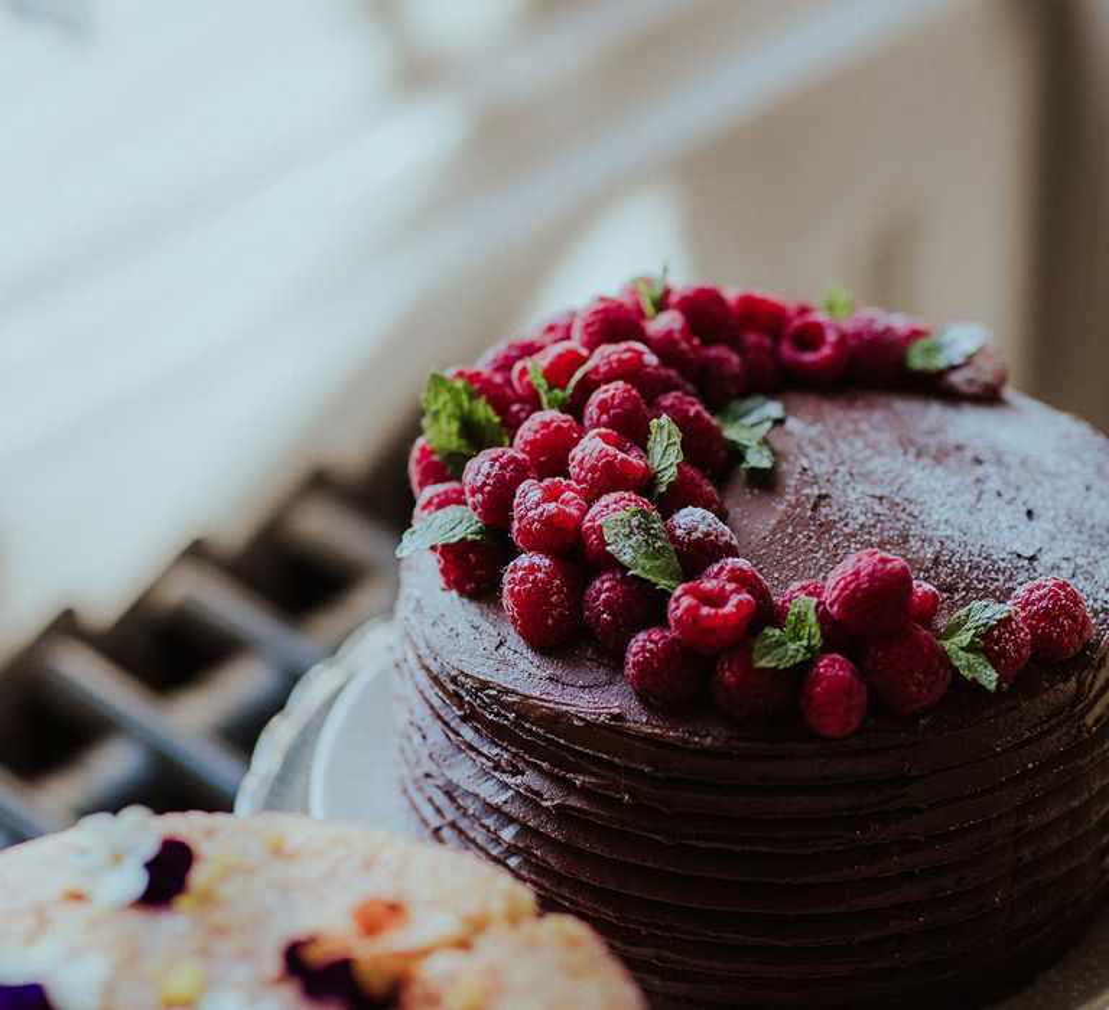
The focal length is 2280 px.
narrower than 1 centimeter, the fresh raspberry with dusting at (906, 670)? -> nope
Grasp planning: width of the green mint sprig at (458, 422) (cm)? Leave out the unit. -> 1.9
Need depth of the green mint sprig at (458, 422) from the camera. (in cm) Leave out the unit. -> 62.4
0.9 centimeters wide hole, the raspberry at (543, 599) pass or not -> nope
